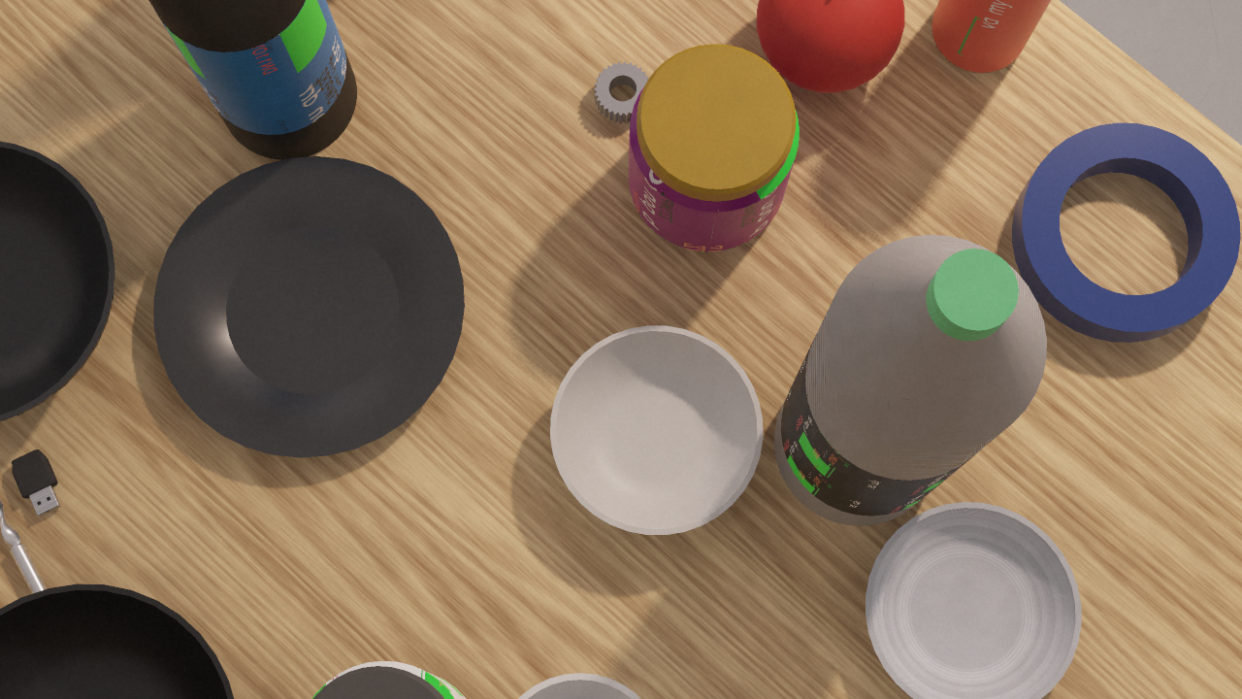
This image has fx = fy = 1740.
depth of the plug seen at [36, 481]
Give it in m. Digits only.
0.903
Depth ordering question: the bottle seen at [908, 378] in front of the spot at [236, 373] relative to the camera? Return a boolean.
true
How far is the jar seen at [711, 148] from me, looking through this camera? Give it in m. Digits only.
0.852
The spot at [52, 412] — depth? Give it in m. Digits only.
0.919
